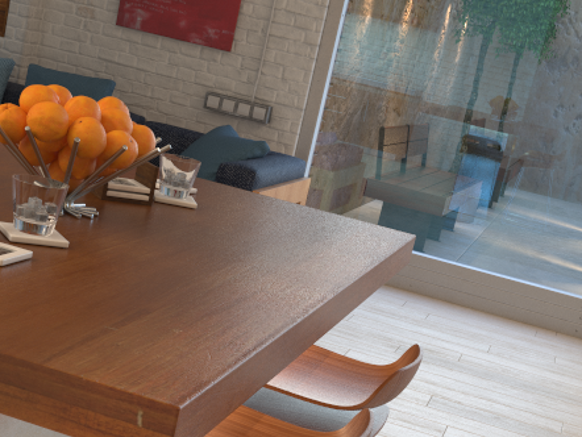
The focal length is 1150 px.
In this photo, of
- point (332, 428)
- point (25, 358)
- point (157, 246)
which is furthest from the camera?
point (332, 428)

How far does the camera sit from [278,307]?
1793mm

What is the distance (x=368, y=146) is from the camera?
6934 mm

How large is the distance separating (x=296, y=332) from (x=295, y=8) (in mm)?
5308

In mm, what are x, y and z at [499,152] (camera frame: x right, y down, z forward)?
(1199, -371, 6743)

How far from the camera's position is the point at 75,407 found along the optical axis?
1.27 m

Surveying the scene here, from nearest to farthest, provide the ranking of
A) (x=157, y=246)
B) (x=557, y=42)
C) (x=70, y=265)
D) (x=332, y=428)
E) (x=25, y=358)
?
1. (x=25, y=358)
2. (x=70, y=265)
3. (x=157, y=246)
4. (x=332, y=428)
5. (x=557, y=42)

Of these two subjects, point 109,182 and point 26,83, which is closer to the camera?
point 109,182

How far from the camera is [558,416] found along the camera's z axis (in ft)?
16.2

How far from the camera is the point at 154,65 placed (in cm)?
712

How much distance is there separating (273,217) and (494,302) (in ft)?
14.3

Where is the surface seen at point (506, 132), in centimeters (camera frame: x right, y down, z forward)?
(123, -48, 672)

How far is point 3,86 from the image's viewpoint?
6.82 meters

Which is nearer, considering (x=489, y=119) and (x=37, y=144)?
(x=37, y=144)

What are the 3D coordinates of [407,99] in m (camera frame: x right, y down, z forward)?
(0.68, -0.68, 6.85)

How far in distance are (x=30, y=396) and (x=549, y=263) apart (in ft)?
18.8

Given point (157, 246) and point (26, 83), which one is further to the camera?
point (26, 83)

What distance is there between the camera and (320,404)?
216 centimetres

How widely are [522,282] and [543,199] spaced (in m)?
0.49

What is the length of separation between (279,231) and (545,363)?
3.69m

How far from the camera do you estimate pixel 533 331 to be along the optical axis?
657 centimetres

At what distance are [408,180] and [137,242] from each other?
195 inches

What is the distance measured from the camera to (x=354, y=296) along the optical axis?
219cm
